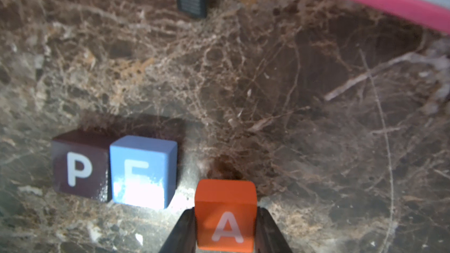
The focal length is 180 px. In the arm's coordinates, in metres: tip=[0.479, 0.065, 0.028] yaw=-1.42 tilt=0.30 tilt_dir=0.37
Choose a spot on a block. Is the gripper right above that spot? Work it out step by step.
Block: at (225, 218)
Going straight down, the gripper lands at: (224, 219)
Offset right in the image ≈ 0.001 m
Offset up in the image ≈ 0.008 m
Image right, in the arm's axes = (cos(yaw), sin(yaw)) = (cos(-1.42), sin(-1.42)) = (0.150, -0.989)
Image up, in the arm's axes = (-sin(yaw), cos(yaw)) = (0.989, 0.150)
Move = offset right * image right + offset up * image up = 0.001 * (0.150, -0.989) + 0.008 * (0.989, 0.150) = (0.008, 0.000) m
Goal = tip + move = (0.479, 0.065) + (0.008, 0.000) = (0.487, 0.065) m
Length of the move = sqrt(0.008^2 + 0.000^2) = 0.008 m
Lined up (within 0.02 m)? 0.008 < 0.02, so yes
